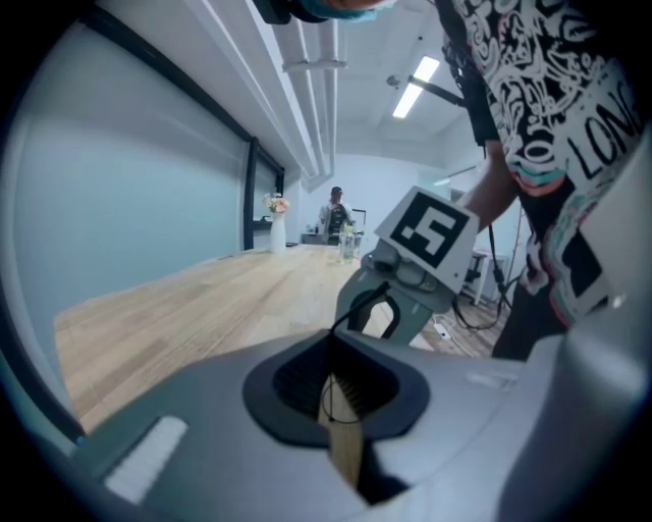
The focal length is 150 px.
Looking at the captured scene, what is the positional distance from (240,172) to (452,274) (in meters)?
1.728

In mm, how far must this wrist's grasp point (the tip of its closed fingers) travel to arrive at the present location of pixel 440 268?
95

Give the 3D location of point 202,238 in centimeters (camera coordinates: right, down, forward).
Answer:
(-91.7, -13.7, 93.1)

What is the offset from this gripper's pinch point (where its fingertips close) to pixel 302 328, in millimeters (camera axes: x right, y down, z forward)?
(-52, 68, 132)

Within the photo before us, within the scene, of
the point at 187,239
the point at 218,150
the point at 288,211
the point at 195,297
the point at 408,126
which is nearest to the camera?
the point at 195,297

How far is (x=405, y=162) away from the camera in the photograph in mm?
3097

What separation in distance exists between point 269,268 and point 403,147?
4.187 m

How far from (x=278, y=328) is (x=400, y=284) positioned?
202mm

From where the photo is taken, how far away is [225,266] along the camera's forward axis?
55.3 cm

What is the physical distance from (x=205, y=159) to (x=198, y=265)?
0.853 metres

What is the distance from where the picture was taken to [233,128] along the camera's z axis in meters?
0.971

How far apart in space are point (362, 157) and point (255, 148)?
2.673 meters

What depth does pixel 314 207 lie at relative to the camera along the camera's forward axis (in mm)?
3303

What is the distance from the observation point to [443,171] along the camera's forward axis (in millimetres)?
3063

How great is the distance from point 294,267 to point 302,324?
37.9 centimetres

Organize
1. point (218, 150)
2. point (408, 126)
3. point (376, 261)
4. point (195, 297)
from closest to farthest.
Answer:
point (376, 261), point (195, 297), point (218, 150), point (408, 126)

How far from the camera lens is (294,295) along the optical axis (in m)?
0.367

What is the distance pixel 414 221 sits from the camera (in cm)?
12.6

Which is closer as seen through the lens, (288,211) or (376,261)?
(376,261)

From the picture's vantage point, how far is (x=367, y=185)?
3.213 m

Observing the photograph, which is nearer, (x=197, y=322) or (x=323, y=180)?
(x=197, y=322)

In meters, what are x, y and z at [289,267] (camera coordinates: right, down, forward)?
(-0.155, 0.044, 0.608)

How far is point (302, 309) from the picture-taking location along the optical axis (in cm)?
30.5

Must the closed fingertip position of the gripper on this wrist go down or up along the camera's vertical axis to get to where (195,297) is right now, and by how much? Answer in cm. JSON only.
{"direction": "down", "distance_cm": 4.2}

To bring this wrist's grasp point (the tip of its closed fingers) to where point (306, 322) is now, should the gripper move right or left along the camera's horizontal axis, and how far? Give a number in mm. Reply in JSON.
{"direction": "left", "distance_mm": 48}

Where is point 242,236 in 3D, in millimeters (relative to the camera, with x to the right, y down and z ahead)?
(-864, -211, 1432)

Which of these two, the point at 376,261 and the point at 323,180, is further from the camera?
the point at 323,180
